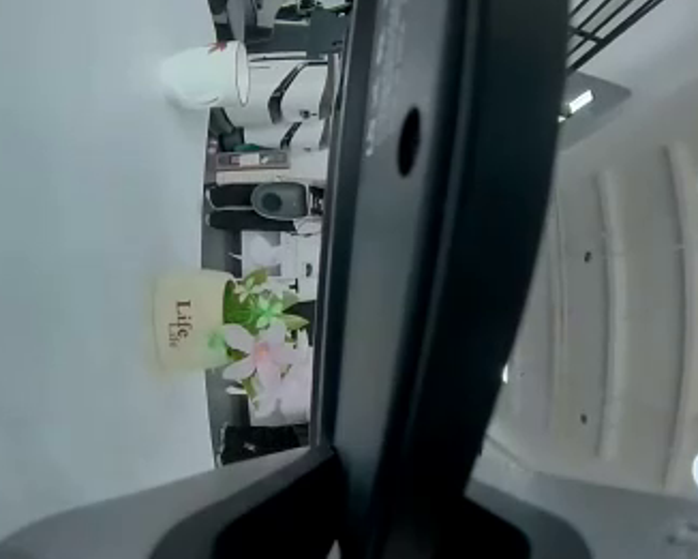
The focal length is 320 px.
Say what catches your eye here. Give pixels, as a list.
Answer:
- keyboard (431, 155)

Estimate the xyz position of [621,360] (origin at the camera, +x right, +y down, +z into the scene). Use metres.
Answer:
(4.027, 1.202, 3.851)

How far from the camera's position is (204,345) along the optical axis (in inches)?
12.15

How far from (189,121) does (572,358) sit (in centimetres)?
613.1

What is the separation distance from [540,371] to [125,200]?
21.896ft

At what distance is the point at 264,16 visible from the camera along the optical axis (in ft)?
5.334

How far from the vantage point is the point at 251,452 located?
2187 mm

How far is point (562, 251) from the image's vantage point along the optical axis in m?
5.087

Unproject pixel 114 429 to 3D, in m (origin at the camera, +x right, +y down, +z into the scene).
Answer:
(-0.194, 0.124, 0.220)

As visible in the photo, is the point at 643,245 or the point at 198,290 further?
the point at 643,245

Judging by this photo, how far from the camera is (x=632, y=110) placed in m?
2.759

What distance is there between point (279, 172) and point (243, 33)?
110.2 centimetres

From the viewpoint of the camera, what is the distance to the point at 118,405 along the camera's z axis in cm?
23.1

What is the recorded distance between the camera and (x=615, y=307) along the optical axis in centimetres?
402.4

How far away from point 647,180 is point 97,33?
554.9cm

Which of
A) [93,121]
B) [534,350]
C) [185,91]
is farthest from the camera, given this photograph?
[534,350]

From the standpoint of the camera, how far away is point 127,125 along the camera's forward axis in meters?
0.240

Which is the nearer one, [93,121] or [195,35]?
[93,121]
